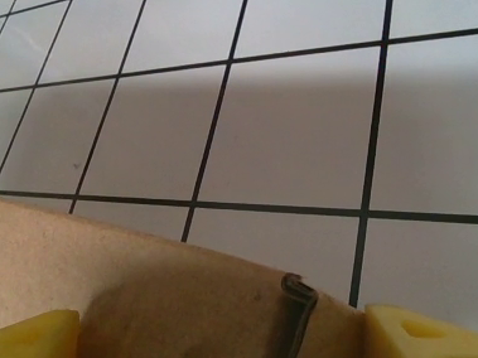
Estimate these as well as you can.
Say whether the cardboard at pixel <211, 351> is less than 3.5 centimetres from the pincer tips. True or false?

true

